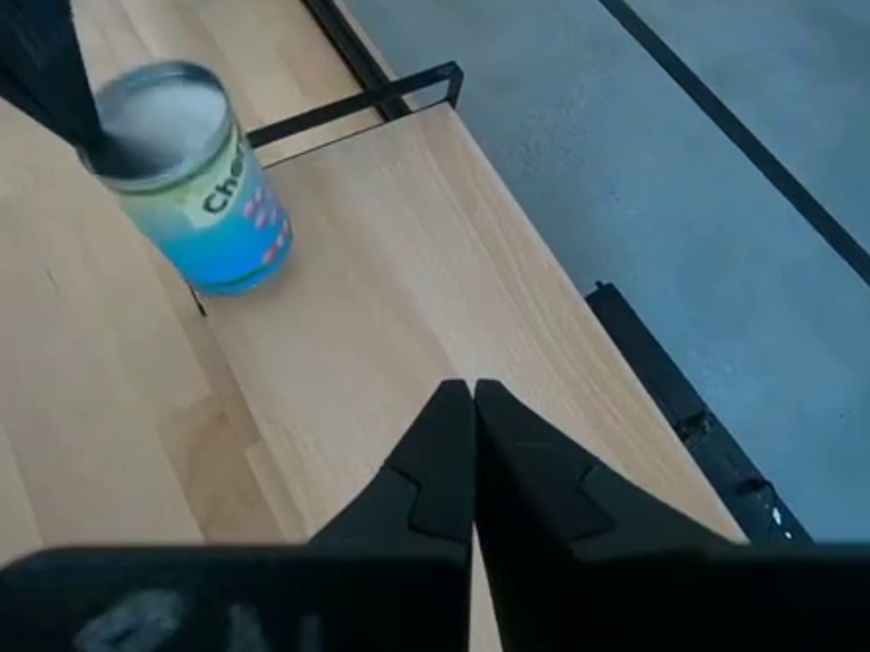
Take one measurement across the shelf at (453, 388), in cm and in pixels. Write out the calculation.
True size: about 19.2 cm
Edge pixels: (293, 498), (583, 301)
Size in pixels = sqrt((583 - 293)^2 + (498 - 301)^2) = 351 px
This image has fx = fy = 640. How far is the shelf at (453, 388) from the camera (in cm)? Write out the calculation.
Distance = focal length * true size / size in pixels = 640 * 19.2 / 351 = 35.0 cm
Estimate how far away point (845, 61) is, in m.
1.882
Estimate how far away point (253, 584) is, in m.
0.033
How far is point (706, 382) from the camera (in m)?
1.421
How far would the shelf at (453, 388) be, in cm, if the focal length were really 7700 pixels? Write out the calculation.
Distance = focal length * true size / size in pixels = 7700 * 19.2 / 351 = 421.2 cm
